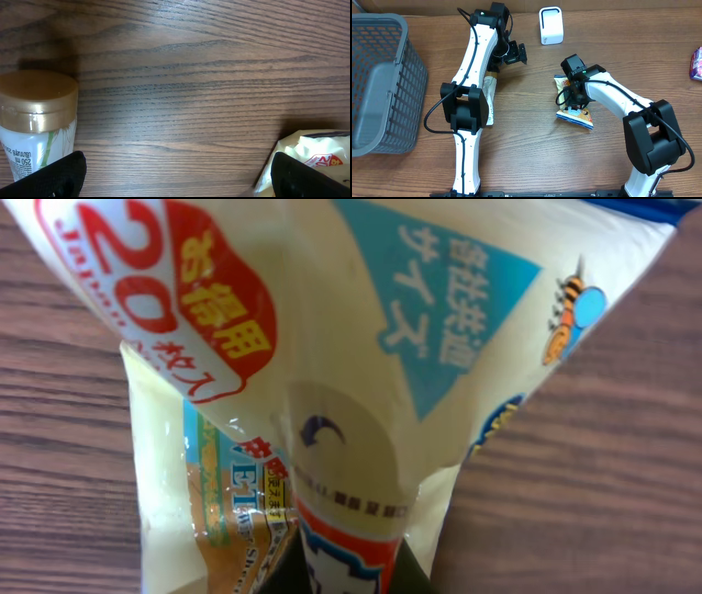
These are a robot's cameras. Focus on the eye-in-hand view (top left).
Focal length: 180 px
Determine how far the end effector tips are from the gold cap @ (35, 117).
3.6 inches.

